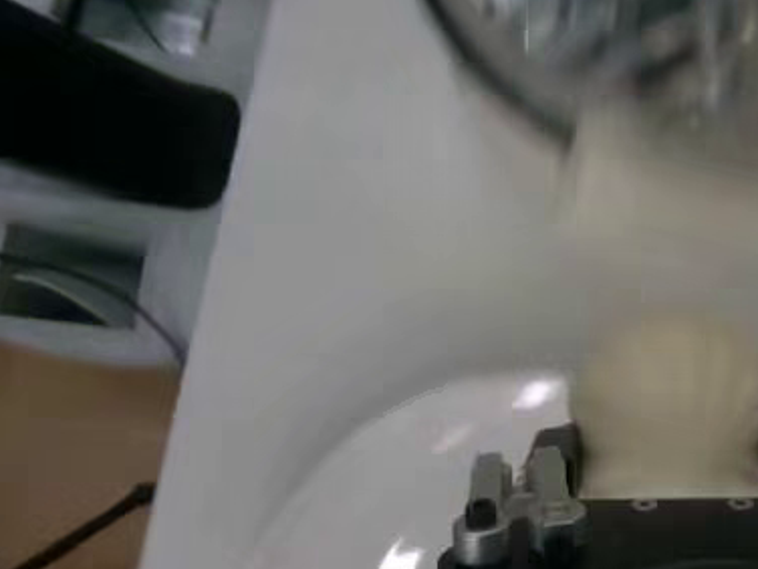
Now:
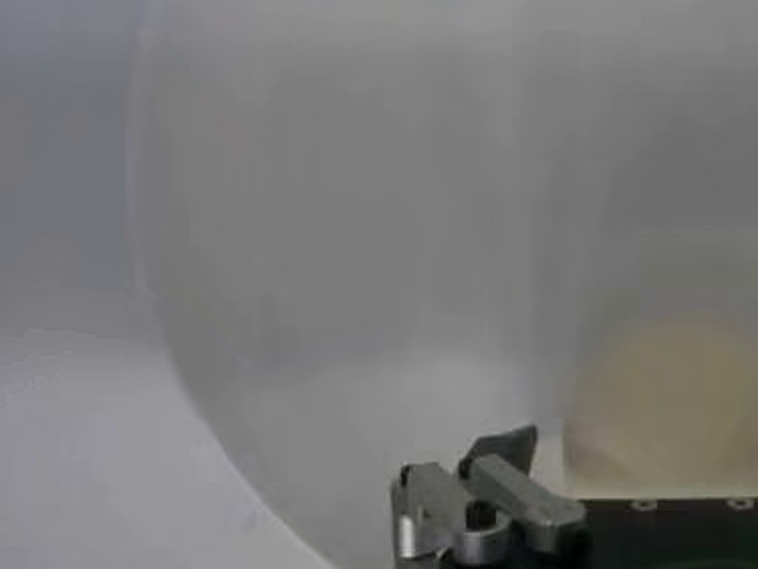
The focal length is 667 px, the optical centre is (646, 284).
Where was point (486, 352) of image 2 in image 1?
out of view
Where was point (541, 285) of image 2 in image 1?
out of view
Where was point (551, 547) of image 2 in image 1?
on the gripper
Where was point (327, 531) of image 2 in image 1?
out of view
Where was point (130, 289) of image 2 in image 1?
out of view
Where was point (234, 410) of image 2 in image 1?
out of view
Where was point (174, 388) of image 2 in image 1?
out of view
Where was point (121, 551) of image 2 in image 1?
out of view
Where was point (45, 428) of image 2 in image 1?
out of view
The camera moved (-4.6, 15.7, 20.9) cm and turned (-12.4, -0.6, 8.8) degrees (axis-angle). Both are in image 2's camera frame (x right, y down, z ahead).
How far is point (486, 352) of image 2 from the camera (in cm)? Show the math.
Same point in image 1: out of view, so can't triangulate
Estimated depth: about 22.6 cm
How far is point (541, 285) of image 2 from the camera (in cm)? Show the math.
Same point in image 1: out of view, so can't triangulate
Estimated depth: about 22.7 cm
